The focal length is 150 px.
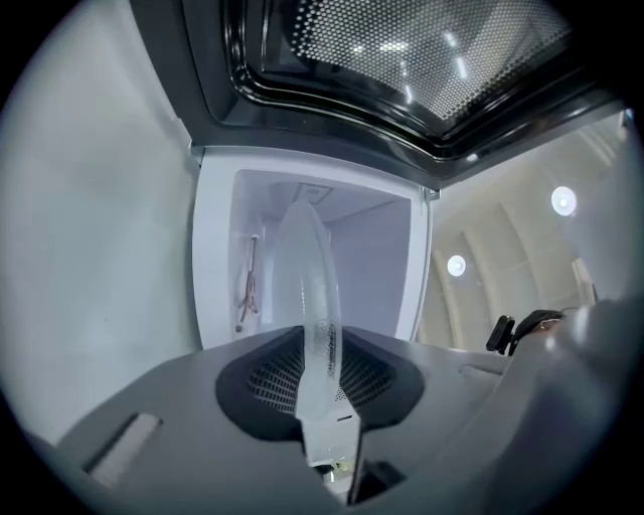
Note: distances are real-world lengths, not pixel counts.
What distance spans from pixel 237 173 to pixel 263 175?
0.068 ft

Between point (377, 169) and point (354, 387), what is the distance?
0.552 feet

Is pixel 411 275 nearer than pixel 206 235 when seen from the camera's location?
No

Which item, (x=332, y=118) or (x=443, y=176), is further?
(x=443, y=176)

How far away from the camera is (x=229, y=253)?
0.368ft

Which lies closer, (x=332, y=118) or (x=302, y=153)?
(x=332, y=118)

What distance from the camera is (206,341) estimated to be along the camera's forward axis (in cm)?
10.9

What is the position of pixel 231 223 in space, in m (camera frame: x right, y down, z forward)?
(-0.071, -0.027, 0.113)

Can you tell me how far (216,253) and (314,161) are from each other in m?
0.108

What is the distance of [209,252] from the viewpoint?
0.343 feet

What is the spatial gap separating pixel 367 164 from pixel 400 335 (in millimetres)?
178

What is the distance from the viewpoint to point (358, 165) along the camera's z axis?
122 mm

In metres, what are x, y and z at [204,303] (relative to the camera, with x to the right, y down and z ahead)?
(-0.096, 0.039, 0.107)

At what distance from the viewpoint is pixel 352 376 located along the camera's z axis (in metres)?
0.082

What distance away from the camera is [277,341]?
8.5 cm

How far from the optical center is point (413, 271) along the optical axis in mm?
146

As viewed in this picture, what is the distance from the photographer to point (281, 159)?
4.23 inches
